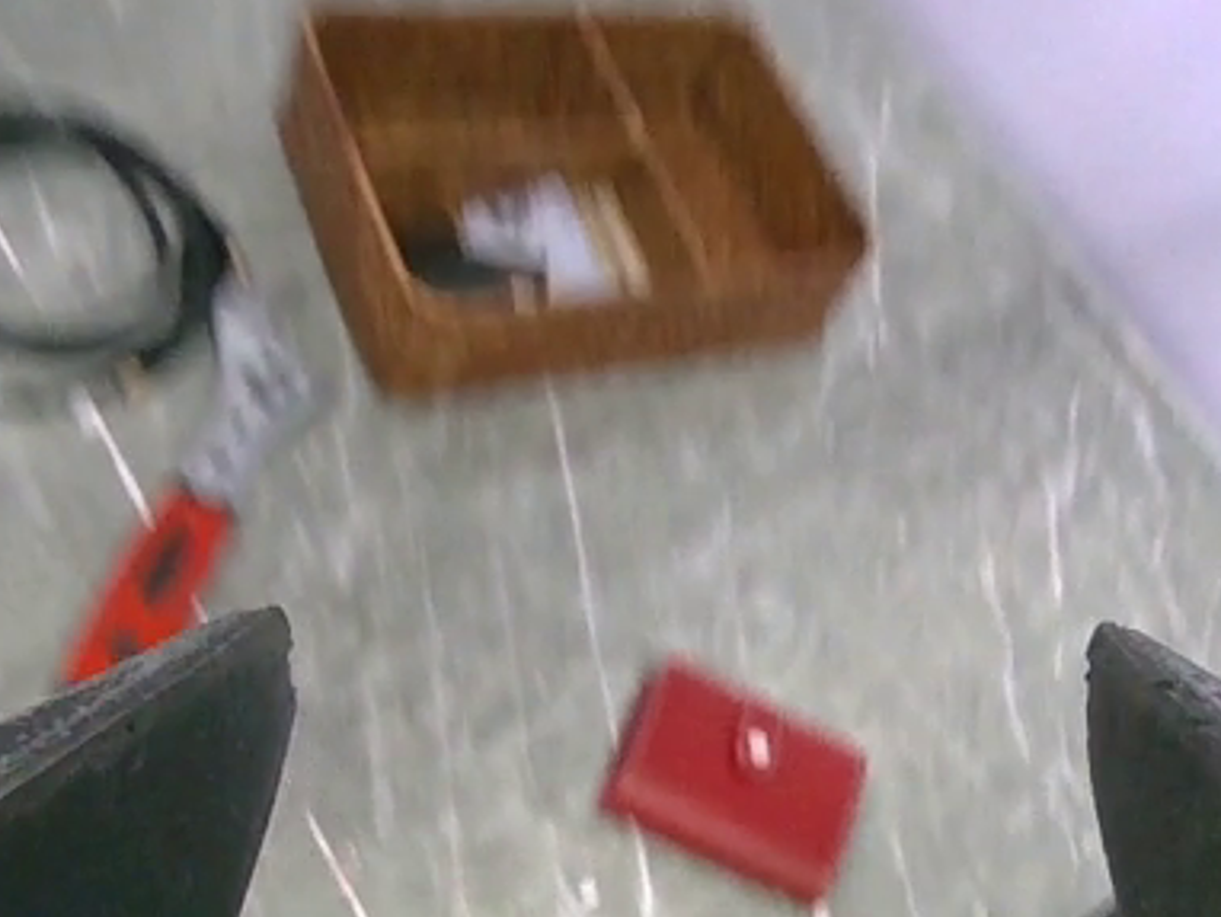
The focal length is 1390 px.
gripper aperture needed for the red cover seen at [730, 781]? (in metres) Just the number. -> 0.072
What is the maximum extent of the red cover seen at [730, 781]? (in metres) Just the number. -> 0.108
